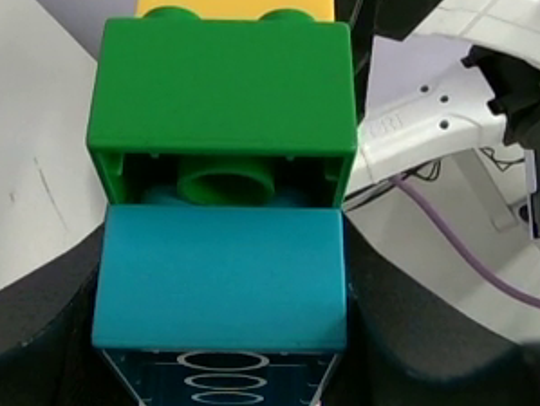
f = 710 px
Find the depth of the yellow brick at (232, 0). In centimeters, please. 10.8 cm.
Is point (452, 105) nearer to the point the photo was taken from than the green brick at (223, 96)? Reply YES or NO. NO.
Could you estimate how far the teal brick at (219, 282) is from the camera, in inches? 3.7 in.
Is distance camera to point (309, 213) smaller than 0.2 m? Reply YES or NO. YES.
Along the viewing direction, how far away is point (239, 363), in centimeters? 9.7 cm.
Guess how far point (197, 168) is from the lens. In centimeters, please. 9.5 cm.
